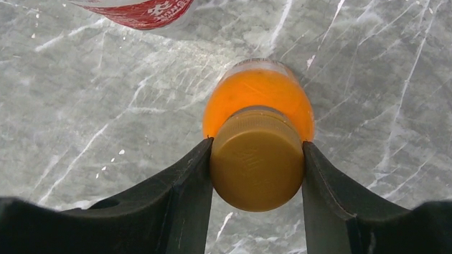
Prompt: Is the orange bottle beyond a 1 cm straight-line reach from the fingertips of the gripper? Write 1 for yes and 0 for no.
Response: 1

Prompt: the move from the orange cap at (257,165) to the orange bottle at (259,123) in camera left/right, up/down, forward/back?
Response: 0.1 cm to the right; 1.7 cm up; 0.3 cm forward

